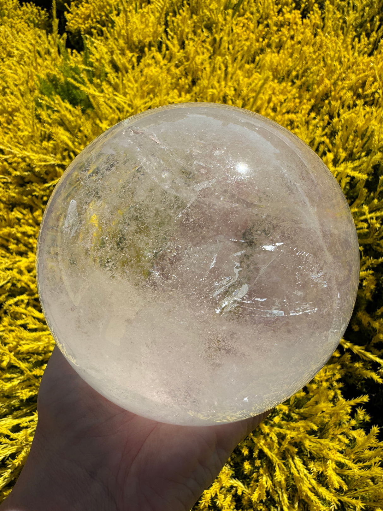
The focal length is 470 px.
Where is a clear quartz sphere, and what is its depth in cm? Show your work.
Location: (197, 264)
Endpoints: (67, 355), (327, 171)
Apparent size = √((327 − 67)² + (355 − 171)²) = 319 px
Real size ≈ 14.8 cm
Depth = focal length × real size / apparent size = 470 × 14.8 / 319 = 21.8 cm
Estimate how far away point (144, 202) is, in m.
0.216
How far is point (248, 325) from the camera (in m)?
0.209
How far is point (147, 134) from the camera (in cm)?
23.4
